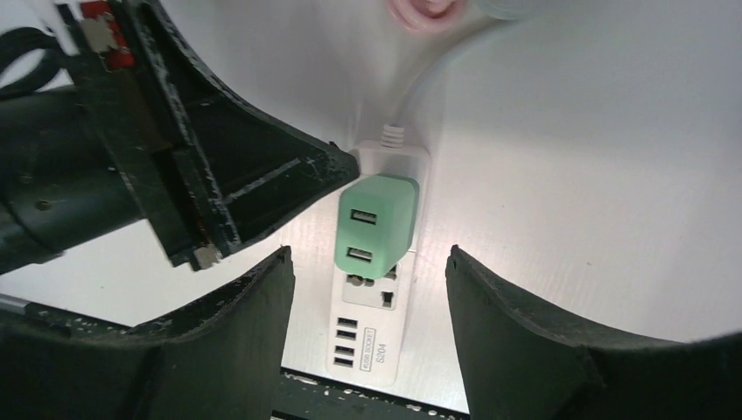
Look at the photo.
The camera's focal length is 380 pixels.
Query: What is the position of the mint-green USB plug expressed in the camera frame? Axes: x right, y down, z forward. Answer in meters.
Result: 0.001, 0.002, 0.163
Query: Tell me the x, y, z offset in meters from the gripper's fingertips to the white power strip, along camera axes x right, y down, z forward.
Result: -0.003, 0.050, 0.088
